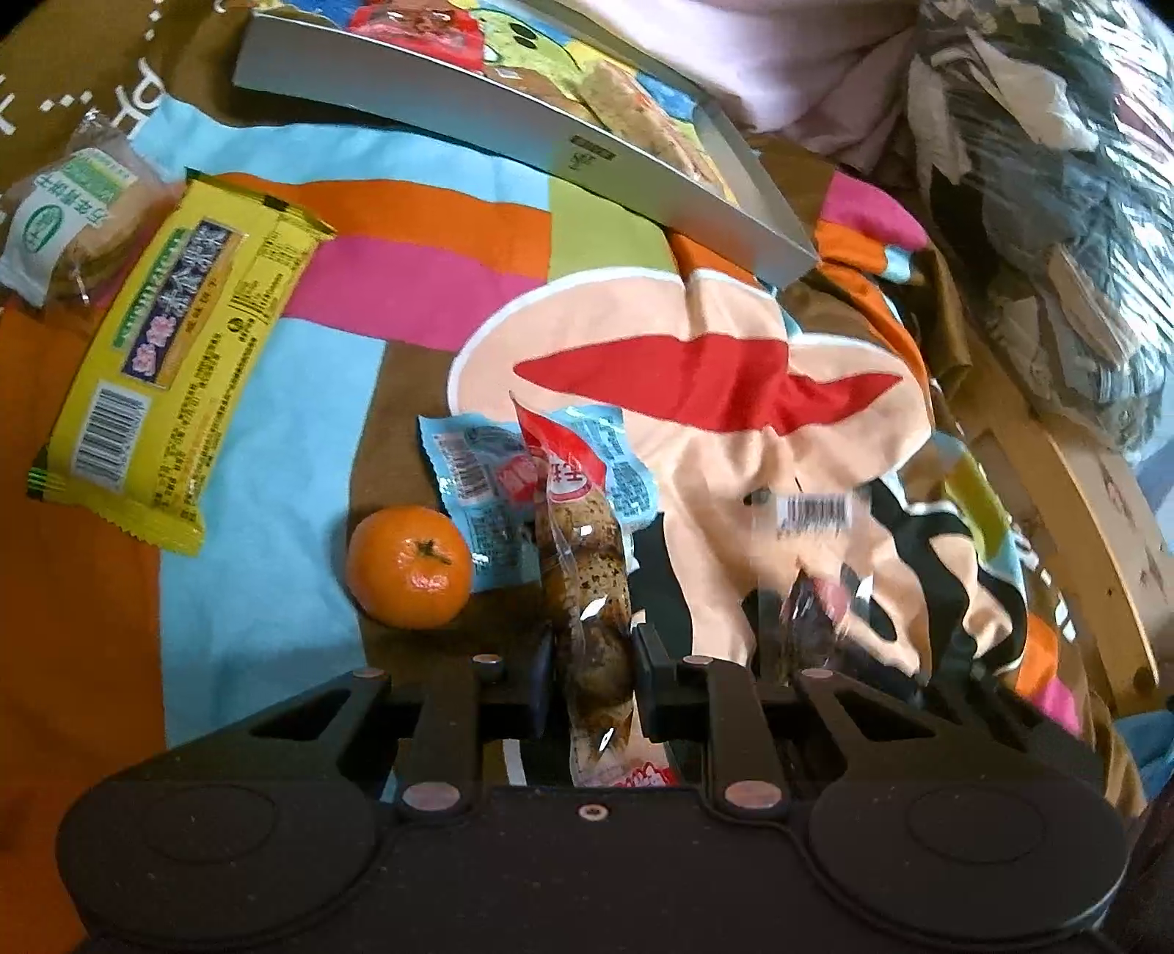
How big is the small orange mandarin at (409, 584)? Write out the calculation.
Actual size ≈ 3.4 cm
Opposite edges: (409, 504), (409, 630)
Apparent size = 630 − 504 = 126 px
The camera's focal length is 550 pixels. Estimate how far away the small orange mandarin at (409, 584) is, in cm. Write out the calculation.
Distance from the camera = focal length × actual size / apparent size = 550 × 3.4 / 126 = 14.8 cm
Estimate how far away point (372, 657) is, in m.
0.139
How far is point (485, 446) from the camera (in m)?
0.184
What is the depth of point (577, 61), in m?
0.322
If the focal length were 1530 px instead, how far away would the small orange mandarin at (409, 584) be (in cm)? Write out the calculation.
Distance from the camera = focal length × actual size / apparent size = 1530 × 3.4 / 126 = 41.3 cm
